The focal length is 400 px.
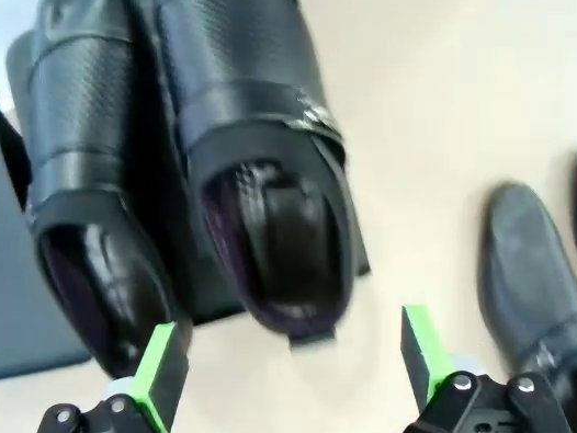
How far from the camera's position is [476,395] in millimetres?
89

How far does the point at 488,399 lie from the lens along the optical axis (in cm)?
9.0

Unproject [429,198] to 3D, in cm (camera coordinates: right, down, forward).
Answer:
(12.8, -1.6, 34.6)

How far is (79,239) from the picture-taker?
19.2 cm

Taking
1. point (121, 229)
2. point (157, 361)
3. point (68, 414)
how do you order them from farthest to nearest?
point (121, 229) > point (157, 361) > point (68, 414)

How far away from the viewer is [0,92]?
1.214 m

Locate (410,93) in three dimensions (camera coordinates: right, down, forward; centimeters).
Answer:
(11.3, -11.3, 34.4)

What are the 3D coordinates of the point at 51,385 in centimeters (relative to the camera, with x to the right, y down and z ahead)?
(-25.3, 18.0, 34.5)

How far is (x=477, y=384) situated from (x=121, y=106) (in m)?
0.196

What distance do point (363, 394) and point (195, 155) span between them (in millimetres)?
290

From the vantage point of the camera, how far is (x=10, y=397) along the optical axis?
1.130ft

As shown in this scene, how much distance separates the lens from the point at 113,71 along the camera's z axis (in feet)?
0.618

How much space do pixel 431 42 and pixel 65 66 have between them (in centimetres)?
31.7

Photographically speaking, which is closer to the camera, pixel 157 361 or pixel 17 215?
pixel 157 361

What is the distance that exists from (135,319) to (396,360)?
0.809 feet

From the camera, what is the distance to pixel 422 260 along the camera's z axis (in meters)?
0.347

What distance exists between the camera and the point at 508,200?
32.3 centimetres

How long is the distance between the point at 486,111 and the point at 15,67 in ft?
1.334

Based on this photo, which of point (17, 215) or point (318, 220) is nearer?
point (318, 220)

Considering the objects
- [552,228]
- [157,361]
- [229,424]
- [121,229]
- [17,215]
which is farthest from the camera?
[229,424]

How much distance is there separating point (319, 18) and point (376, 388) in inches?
13.95

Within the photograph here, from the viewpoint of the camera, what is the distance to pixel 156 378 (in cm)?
11.9
